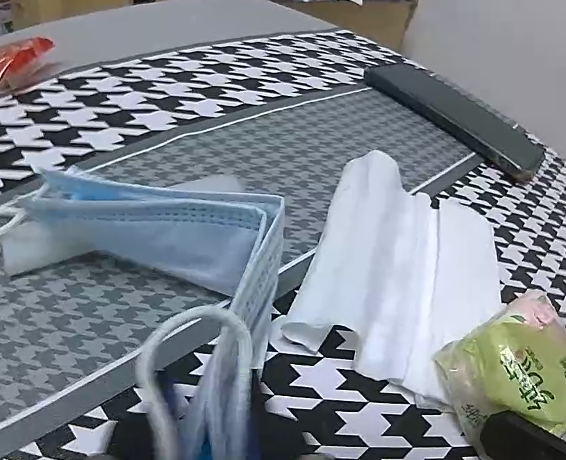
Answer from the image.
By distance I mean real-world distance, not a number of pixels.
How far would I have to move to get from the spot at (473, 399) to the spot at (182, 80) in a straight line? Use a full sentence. The segment joining the spot at (473, 399) and the spot at (182, 80) has a length of 27.0 cm.
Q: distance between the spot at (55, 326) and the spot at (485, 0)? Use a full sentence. The 3D distance between the spot at (55, 326) and the spot at (485, 0) comes to 113.3 cm.
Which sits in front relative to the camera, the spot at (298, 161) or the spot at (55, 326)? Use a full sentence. Weighing the spot at (298, 161) against the spot at (55, 326) for camera distance, the nearer is the spot at (55, 326).
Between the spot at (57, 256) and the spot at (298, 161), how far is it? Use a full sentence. Going straight from the spot at (298, 161) to the spot at (57, 256) covers 13.8 cm.
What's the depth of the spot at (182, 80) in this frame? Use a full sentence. Relative to the camera, the spot at (182, 80) sits at a depth of 29.3 cm.
